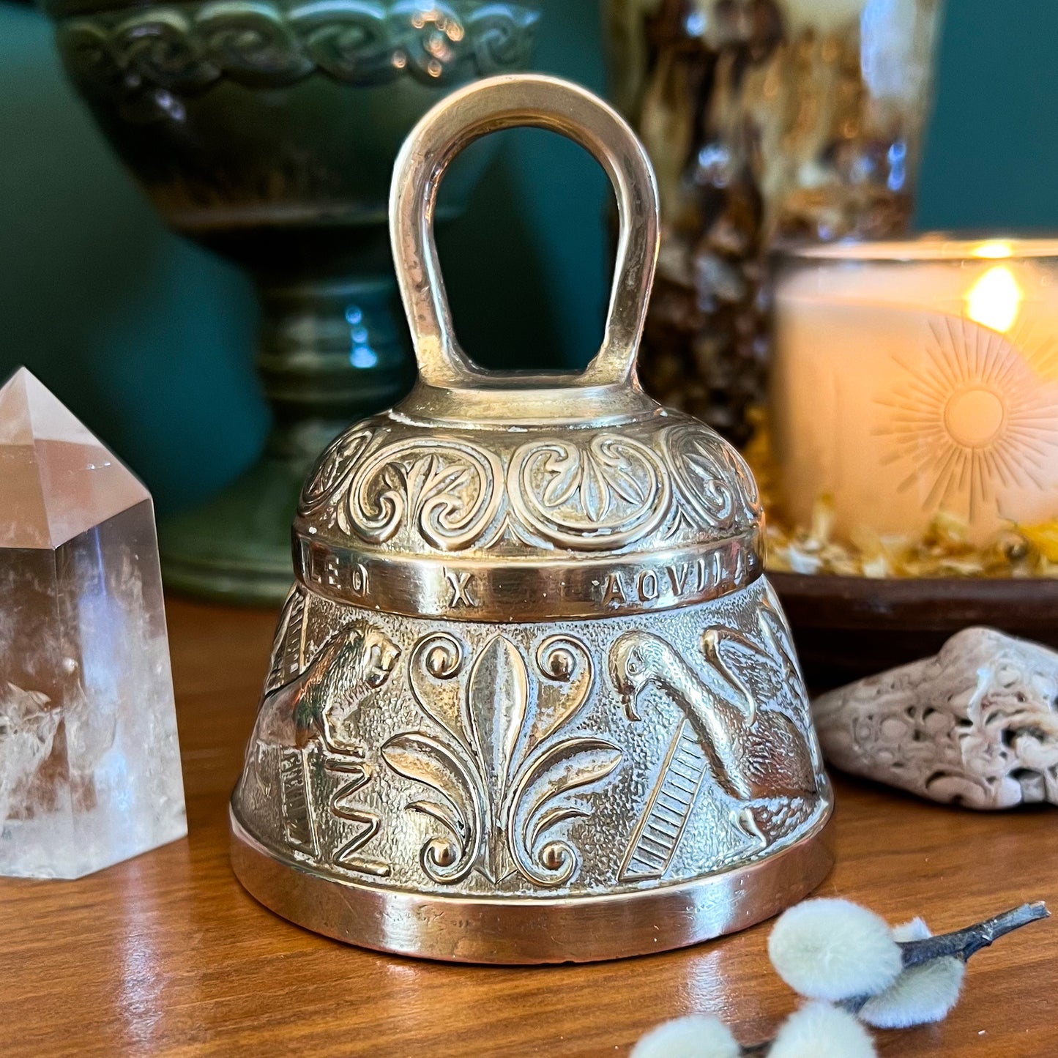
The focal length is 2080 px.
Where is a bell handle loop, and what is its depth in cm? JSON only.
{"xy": [421, 206], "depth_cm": 25.8}
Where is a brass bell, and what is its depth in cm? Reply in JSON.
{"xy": [529, 641], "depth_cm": 24.0}
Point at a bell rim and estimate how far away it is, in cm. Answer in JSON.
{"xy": [534, 915], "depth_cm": 23.6}
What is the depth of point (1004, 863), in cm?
26.3
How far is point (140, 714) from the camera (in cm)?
26.8
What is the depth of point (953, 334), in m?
0.32
